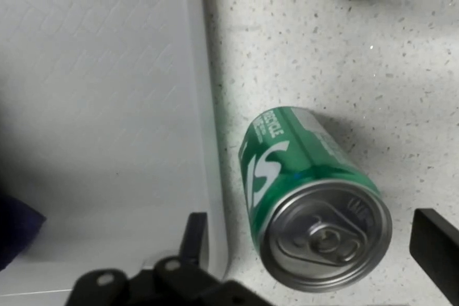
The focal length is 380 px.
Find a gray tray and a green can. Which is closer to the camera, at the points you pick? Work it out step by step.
Gray tray: at (110, 115), depth ≈ 22.8 cm
Green can: at (310, 203), depth ≈ 14.4 cm
Compare the depths: 14.4 < 22.8
Closer: green can
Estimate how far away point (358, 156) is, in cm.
24.9
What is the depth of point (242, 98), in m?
0.23
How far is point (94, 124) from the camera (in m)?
0.23
